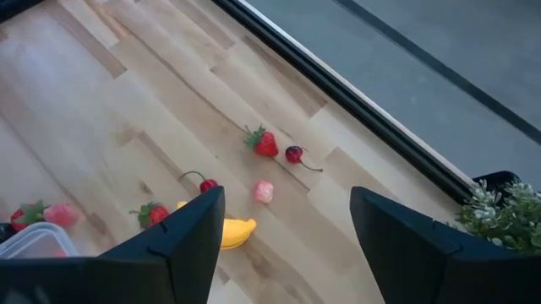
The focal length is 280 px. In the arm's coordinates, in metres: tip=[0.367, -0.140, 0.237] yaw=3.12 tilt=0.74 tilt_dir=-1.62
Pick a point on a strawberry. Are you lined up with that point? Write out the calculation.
Strawberry: at (259, 142)
Spot straight below the gripper: (273, 241)
Offset right in the picture ≈ -0.018 m
Offset up in the picture ≈ 0.118 m
Picture right, in the arm's axes = (cos(yaw), sin(yaw)) = (cos(3.12), sin(3.12)) = (-1.000, 0.022)
Picture up, in the arm's axes = (-sin(yaw), cos(yaw)) = (-0.022, -1.000)
Move = offset right · picture right + offset up · picture up = -0.018 · (-1.000, 0.022) + 0.118 · (-0.022, -1.000) = (0.015, -0.118) m
Target = tip + move = (0.367, -0.140) + (0.015, -0.118) = (0.382, -0.258) m
Length of the move = √(0.015² + (-0.118)²) = 0.119 m
Lined up (within 0.02 m)? 0.119 ≥ 0.02, so no
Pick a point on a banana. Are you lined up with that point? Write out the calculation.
Banana: at (239, 228)
Spot straight below the gripper: (273, 241)
Offset right in the picture ≈ -0.039 m
Offset up in the picture ≈ 0.012 m
Picture right, in the arm's axes = (cos(yaw), sin(yaw)) = (cos(3.12), sin(3.12)) = (-1.000, 0.022)
Picture up, in the arm's axes = (-sin(yaw), cos(yaw)) = (-0.022, -1.000)
Move = offset right · picture right + offset up · picture up = -0.039 · (-1.000, 0.022) + 0.012 · (-0.022, -1.000) = (0.039, -0.013) m
Target = tip + move = (0.367, -0.140) + (0.039, -0.013) = (0.406, -0.153) m
Length of the move = √(0.039² + (-0.013)²) = 0.041 m
Lined up (within 0.02 m)? 0.041 ≥ 0.02, so no
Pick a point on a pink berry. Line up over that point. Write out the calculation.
Pink berry: at (264, 188)
Spot straight below the gripper: (273, 241)
Offset right in the picture ≈ -0.011 m
Offset up in the picture ≈ 0.059 m
Picture right, in the arm's axes = (cos(yaw), sin(yaw)) = (cos(3.12), sin(3.12)) = (-1.000, 0.022)
Picture up, in the arm's axes = (-sin(yaw), cos(yaw)) = (-0.022, -1.000)
Move = offset right · picture right + offset up · picture up = -0.011 · (-1.000, 0.022) + 0.059 · (-0.022, -1.000) = (0.010, -0.059) m
Target = tip + move = (0.367, -0.140) + (0.010, -0.059) = (0.377, -0.199) m
Length of the move = √(0.010² + (-0.059)²) = 0.060 m
Lined up already (within 0.02 m)? 0.060 ≥ 0.02, so no
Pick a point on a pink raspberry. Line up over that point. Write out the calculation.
Pink raspberry: at (61, 214)
Spot straight below the gripper: (273, 241)
Offset right in the picture ≈ -0.248 m
Offset up in the picture ≈ 0.027 m
Picture right, in the arm's axes = (cos(yaw), sin(yaw)) = (cos(3.12), sin(3.12)) = (-1.000, 0.022)
Picture up, in the arm's axes = (-sin(yaw), cos(yaw)) = (-0.022, -1.000)
Move = offset right · picture right + offset up · picture up = -0.248 · (-1.000, 0.022) + 0.027 · (-0.022, -1.000) = (0.247, -0.032) m
Target = tip + move = (0.367, -0.140) + (0.247, -0.032) = (0.614, -0.172) m
Length of the move = √(0.247² + (-0.032)²) = 0.249 m
Lined up already (within 0.02 m)? 0.249 ≥ 0.02, so no
